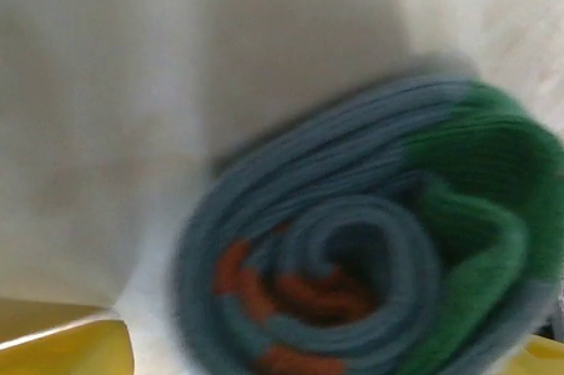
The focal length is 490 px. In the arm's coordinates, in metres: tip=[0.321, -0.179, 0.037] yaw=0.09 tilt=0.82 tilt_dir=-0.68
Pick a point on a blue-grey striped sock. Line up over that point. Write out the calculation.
Blue-grey striped sock: pixel (369, 265)
Spot straight below the gripper: (234, 256)
Gap right in the picture ≈ 0.015 m
Gap up in the picture ≈ 0.019 m
Picture right, in the arm's axes = (cos(yaw), sin(yaw)) = (cos(0.09), sin(0.09)) = (0.996, 0.090)
Picture up, in the arm's axes = (-sin(yaw), cos(yaw)) = (-0.090, 0.996)
Move = gap right · picture right + gap up · picture up = 0.015 · (0.996, 0.090) + 0.019 · (-0.090, 0.996) = (0.013, 0.020) m
New position = tip + move = (0.321, -0.179) + (0.013, 0.020) = (0.334, -0.159) m
Distance to move = √(0.013² + 0.020²) = 0.024 m
Already lined up (within 0.02 m)? 0.024 ≥ 0.02, so no
